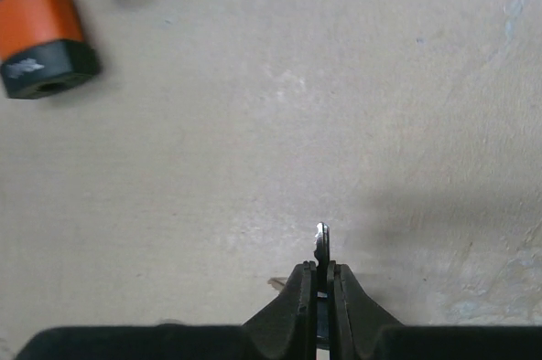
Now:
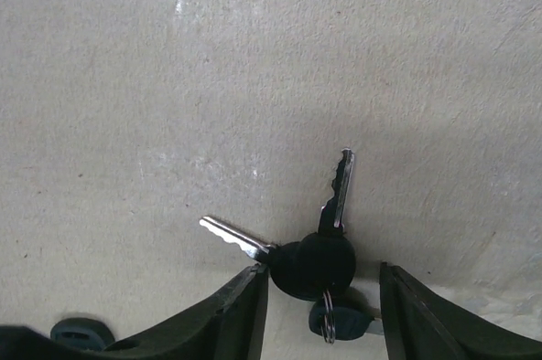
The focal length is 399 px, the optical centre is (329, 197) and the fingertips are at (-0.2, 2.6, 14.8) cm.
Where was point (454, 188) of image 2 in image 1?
[432, 208]
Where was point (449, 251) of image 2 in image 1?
[437, 261]
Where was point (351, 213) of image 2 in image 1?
[356, 233]
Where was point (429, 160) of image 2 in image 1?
[410, 188]
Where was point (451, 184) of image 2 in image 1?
[429, 204]
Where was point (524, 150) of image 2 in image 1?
[480, 175]
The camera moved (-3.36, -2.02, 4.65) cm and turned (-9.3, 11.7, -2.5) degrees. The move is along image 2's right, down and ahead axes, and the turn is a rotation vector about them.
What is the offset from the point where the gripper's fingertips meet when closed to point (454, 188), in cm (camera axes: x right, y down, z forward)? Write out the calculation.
Match in image 1: (432, 208)
Lens distortion: small
Without the rotation = (432, 208) rotated by (9.3, -11.7, 2.5) degrees = (350, 146)
Parallax in x = 350 - 454 = -104 px
Pixels from centre = 350 - 329 = 21 px
Depth = (focal length · move right - pixels from centre · move ahead) / parallax = (399 · (-3.36) - 21 · 4.65) / (-104) = (-1340.64 - 97.65) / (-104) = -1438.29 / (-104) = 13.8 cm
Right of the camera = (x - centre x) · depth / focal length = (454 - 329) · 13.8 / 399 = 4.3 cm
Down from the camera = (y - centre y) · depth / focal length = (188 - 197) · 13.8 / 399 = -0.3 cm
Offset = (right, down, depth) - fingertips = (4.3, -0.3, 13.8) - (-0.2, 2.6, 14.8) = (4.5, -2.9, -1.0) cm
Is that point where the fingertips would close? no
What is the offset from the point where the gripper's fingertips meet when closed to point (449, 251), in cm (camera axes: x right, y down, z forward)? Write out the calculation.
Match in image 1: (437, 261)
Lens distortion: small
Without the rotation = (437, 261) rotated by (9.3, -11.7, 2.5) degrees = (351, 197)
Parallax in x = 351 - 449 = -98 px
Pixels from centre = 351 - 329 = 22 px
Depth = (focal length · move right - pixels from centre · move ahead) / parallax = (399 · (-3.36) - 22 · 4.65) / (-98) = (-1340.64 - 102.3) / (-98) = -1442.94 / (-98) = 14.7 cm
Right of the camera = (x - centre x) · depth / focal length = (449 - 329) · 14.7 / 399 = 4.4 cm
Down from the camera = (y - centre y) · depth / focal length = (251 - 197) · 14.7 / 399 = 2.0 cm
Offset = (right, down, depth) - fingertips = (4.4, 2.0, 14.7) - (-0.2, 2.6, 14.8) = (4.6, -0.6, -0.1) cm
Is that point where the fingertips would close? maybe
